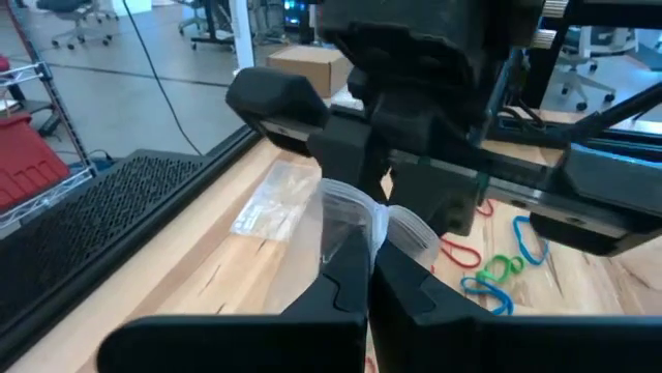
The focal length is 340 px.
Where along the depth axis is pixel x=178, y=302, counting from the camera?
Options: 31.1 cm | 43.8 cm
31.1 cm
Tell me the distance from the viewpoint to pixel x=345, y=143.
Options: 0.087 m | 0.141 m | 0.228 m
0.141 m
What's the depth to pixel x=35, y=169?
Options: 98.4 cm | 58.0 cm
98.4 cm
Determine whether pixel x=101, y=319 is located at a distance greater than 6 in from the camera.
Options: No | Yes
Yes
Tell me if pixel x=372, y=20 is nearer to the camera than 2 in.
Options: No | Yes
No
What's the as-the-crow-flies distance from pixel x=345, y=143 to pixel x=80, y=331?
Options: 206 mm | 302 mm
302 mm
